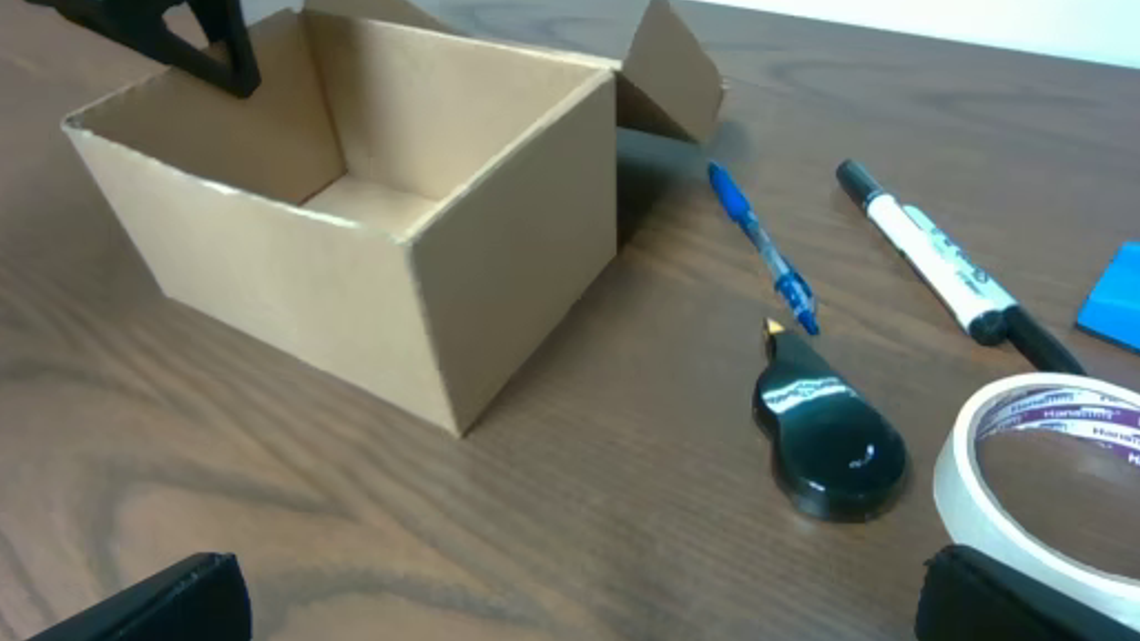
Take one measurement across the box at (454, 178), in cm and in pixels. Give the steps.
Actual size ≈ 21.6 cm
Edges: (262, 20), (586, 286)
Size in pixels = √((586 − 262)² + (286 − 20)²) = 419 px
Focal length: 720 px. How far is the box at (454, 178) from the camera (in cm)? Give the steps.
Depth = focal length × actual size / size in pixels = 720 × 21.6 / 419 = 37.1 cm
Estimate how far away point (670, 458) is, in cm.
27.9
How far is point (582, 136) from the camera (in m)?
0.30
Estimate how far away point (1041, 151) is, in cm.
41.8
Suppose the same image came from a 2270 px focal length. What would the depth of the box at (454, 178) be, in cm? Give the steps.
Depth = focal length × actual size / size in pixels = 2270 × 21.6 / 419 = 117.0 cm
